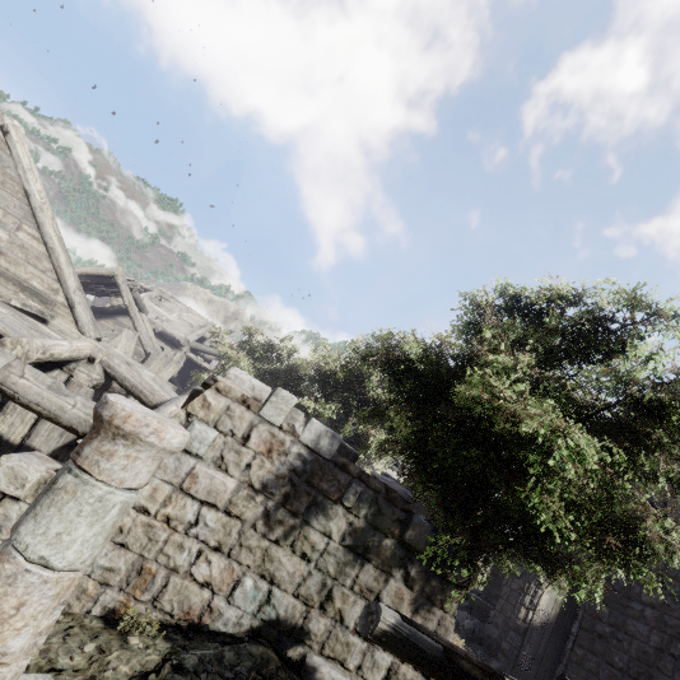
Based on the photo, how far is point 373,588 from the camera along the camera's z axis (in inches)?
210

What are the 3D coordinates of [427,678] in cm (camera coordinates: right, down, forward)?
(117, 459, 527)

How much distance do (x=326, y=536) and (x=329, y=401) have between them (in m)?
13.1

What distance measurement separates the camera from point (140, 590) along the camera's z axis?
14.6ft

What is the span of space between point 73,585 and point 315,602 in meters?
3.61

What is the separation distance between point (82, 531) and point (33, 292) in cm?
846

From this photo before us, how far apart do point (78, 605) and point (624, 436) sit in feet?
25.4

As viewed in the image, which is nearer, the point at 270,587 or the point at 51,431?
the point at 270,587

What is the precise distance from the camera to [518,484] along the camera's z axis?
16.1ft

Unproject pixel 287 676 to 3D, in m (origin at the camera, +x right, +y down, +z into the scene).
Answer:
(-0.62, 3.95, 4.51)

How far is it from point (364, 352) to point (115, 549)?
517cm

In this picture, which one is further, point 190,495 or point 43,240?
point 43,240

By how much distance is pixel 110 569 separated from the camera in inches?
174

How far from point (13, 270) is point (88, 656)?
8148mm

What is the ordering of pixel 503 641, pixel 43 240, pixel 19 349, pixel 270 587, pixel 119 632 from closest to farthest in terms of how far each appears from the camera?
pixel 119 632, pixel 270 587, pixel 19 349, pixel 43 240, pixel 503 641

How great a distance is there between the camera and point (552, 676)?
469 inches

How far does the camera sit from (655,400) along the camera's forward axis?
578 centimetres

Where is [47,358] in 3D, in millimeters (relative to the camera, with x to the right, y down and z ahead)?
(-5094, 349, 6934)

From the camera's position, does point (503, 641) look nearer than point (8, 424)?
No

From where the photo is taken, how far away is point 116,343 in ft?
45.1

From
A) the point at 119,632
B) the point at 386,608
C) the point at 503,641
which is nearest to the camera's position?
the point at 386,608

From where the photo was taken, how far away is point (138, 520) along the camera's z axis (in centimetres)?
460

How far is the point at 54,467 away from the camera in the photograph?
15.2 feet
